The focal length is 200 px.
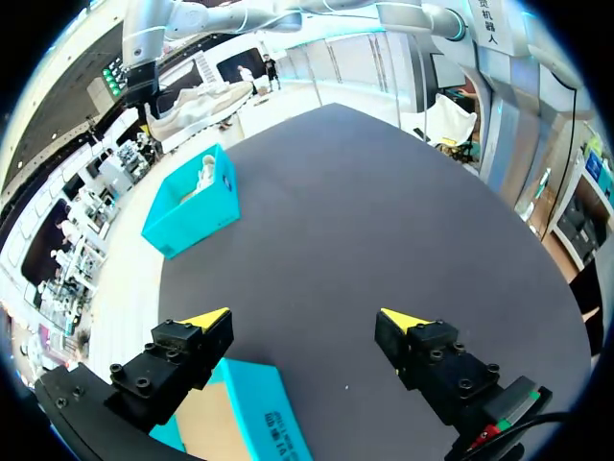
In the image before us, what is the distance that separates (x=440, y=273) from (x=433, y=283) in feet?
0.089

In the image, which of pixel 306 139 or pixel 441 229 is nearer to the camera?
pixel 441 229

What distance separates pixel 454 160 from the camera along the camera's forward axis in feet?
1.498

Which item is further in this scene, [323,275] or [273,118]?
[273,118]

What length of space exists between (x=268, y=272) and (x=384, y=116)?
290.8 centimetres

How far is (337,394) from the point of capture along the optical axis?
241 millimetres

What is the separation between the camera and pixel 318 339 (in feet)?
1.013

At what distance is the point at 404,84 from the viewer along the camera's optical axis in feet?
7.887

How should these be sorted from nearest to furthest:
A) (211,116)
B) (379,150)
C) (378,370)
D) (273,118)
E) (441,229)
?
(378,370) < (441,229) < (211,116) < (379,150) < (273,118)

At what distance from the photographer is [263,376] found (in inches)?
9.41

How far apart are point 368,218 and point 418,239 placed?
0.394 ft

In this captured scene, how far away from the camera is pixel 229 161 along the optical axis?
74.4cm

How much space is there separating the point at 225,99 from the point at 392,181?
1.518 feet

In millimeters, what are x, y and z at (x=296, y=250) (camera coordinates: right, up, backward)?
(-17, -32, -436)

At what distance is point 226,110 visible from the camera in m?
0.391

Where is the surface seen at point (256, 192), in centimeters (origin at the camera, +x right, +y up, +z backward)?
(-15.3, 13.5, -62.1)

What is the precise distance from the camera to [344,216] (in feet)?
1.490

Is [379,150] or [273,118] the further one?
[273,118]

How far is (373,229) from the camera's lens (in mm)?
409

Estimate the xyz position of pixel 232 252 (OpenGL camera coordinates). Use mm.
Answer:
(-184, -42, -492)

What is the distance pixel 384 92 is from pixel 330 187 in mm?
3975

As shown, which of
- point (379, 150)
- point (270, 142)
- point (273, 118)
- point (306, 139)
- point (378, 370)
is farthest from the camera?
point (273, 118)

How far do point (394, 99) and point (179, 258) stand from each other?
3857mm
